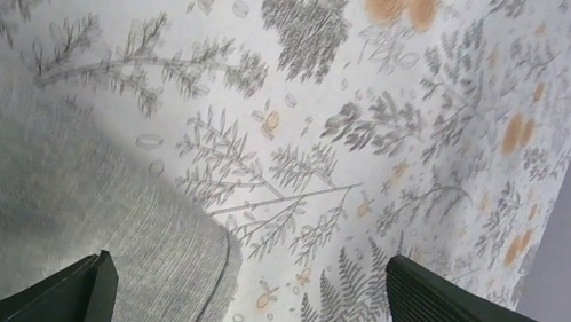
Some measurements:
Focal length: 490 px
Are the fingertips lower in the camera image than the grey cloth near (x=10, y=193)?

Yes.

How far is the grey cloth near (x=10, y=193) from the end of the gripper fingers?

7.3 centimetres.

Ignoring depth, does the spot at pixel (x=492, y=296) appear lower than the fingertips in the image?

Yes.

